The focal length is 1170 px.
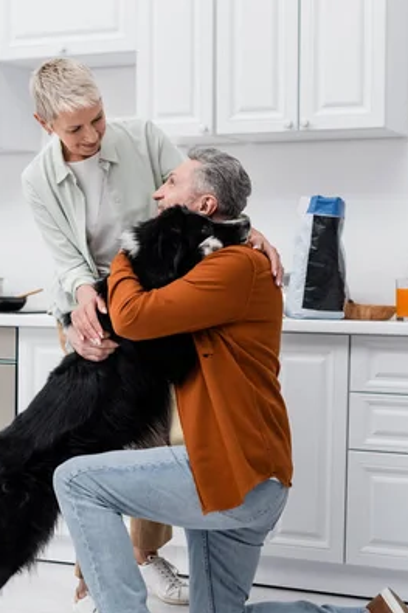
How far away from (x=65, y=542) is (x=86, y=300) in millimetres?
1361

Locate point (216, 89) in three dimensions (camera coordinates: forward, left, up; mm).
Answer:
(3994, -42, 742)

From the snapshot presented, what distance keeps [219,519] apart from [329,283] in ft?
3.88

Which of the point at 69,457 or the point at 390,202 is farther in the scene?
the point at 390,202

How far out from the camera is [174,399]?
280 centimetres

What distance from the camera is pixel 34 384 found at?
3903 millimetres

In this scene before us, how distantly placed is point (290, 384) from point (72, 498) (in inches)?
43.2

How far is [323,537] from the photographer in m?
3.57

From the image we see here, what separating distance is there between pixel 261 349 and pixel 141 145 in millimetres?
790

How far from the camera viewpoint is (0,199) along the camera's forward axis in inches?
185

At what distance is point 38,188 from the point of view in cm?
312

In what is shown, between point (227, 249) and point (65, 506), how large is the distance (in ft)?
2.30

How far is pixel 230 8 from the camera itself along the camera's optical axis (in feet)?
13.0

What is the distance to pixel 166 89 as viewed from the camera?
13.3ft

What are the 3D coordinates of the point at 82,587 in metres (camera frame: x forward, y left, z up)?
(3.24, 0.34, -0.78)

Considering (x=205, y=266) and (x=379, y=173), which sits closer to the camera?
(x=205, y=266)

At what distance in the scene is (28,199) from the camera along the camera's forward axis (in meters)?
3.18

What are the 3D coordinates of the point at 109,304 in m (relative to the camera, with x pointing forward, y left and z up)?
(2.71, 0.22, 0.00)

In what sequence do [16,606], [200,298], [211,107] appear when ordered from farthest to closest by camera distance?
[211,107]
[16,606]
[200,298]

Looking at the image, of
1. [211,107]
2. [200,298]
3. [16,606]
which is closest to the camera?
[200,298]

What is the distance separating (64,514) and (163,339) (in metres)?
0.47

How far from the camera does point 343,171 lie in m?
4.18

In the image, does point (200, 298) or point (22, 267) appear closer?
point (200, 298)
